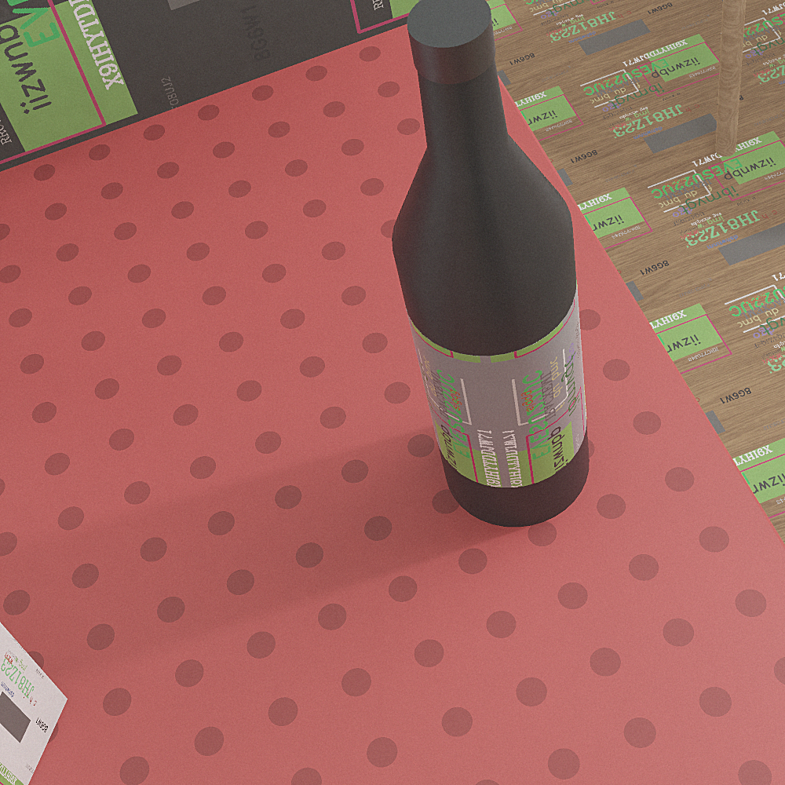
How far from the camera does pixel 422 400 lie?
30.41 inches

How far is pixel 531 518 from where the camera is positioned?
713 millimetres

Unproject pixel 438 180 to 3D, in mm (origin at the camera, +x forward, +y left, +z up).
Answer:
(545, -18, 82)

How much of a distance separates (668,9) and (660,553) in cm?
161.4

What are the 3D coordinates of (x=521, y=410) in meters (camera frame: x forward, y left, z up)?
(0.633, -0.058, -0.008)

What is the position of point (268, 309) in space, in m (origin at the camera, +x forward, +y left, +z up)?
(0.826, 0.073, 0.049)

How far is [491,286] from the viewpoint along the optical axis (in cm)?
56.3

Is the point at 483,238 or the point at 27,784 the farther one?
the point at 27,784

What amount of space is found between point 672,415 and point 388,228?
21.4cm

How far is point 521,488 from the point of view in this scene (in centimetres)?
68.8

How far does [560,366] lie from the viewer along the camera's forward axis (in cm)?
62.4

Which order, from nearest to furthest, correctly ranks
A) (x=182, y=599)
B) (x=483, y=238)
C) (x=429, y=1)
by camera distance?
(x=429, y=1)
(x=483, y=238)
(x=182, y=599)

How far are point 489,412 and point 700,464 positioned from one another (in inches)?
5.85

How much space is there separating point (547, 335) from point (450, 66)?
14.5 cm

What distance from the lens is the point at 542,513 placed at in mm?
711

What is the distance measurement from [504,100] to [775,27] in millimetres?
1339

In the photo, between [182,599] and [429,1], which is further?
[182,599]

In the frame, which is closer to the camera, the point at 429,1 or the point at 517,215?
the point at 429,1

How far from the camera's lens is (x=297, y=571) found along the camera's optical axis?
0.724 meters

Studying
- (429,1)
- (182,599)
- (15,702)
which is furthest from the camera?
(182,599)

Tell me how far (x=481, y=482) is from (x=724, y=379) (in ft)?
3.694

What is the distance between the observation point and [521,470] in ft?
2.211

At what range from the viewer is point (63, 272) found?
0.868 m
